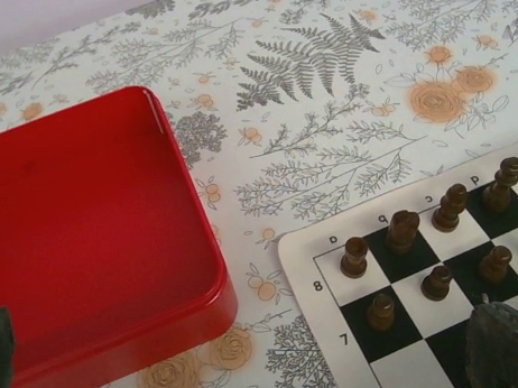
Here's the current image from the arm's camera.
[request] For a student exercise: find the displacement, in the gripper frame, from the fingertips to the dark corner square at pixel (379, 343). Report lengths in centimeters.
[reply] right 8.6 cm, then down 15.1 cm, then forward 14.5 cm
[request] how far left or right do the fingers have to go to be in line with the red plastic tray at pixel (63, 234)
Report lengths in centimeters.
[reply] left 12.8 cm
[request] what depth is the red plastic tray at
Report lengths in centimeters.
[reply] 36.2 cm
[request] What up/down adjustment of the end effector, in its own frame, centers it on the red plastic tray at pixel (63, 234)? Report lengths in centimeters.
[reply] down 13.3 cm
